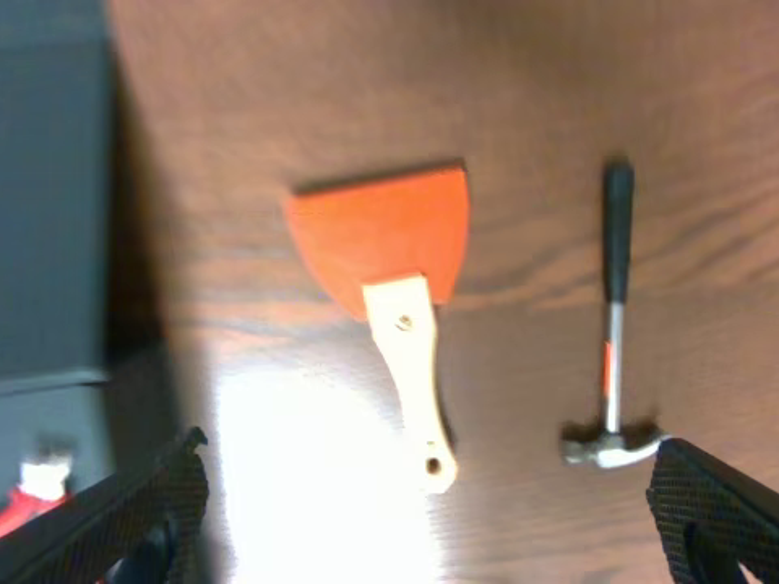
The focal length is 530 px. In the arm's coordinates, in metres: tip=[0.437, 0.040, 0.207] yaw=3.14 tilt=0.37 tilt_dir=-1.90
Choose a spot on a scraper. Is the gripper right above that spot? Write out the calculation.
Scraper: at (395, 278)
Where the gripper would land: (381, 321)
Error right in the picture ≈ 0.008 m
Error up in the picture ≈ 0.025 m
Picture right, in the arm's axes = (cos(yaw), sin(yaw)) = (cos(3.14), sin(3.14)) = (-1.000, 0.002)
Picture up, in the arm's axes = (-sin(yaw), cos(yaw)) = (-0.002, -1.000)
Move = error right · picture right + error up · picture up = 0.008 · (-1.000, 0.002) + 0.025 · (-0.002, -1.000) = (-0.008, -0.025) m
New position = tip + move = (0.437, 0.040) + (-0.008, -0.025) = (0.429, 0.015) m
Distance to move = √((-0.008)² + (-0.025)²) = 0.026 m
Lined up (within 0.02 m)? 0.026 ≥ 0.02, so no
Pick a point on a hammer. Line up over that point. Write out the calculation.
Hammer: at (614, 325)
Where the gripper would land: (381, 321)
Error right in the picture ≈ 0.139 m
Error up in the picture ≈ -0.004 m
Picture right, in the arm's axes = (cos(yaw), sin(yaw)) = (cos(3.14), sin(3.14)) = (-1.000, 0.002)
Picture up, in the arm's axes = (-sin(yaw), cos(yaw)) = (-0.002, -1.000)
Move = error right · picture right + error up · picture up = 0.139 · (-1.000, 0.002) + (-0.004) · (-0.002, -1.000) = (-0.139, 0.004) m
New position = tip + move = (0.437, 0.040) + (-0.139, 0.004) = (0.298, 0.044) m
Distance to move = √((-0.139)² + 0.004²) = 0.139 m
Lined up to begin with (within 0.02 m)? 0.139 ≥ 0.02, so no
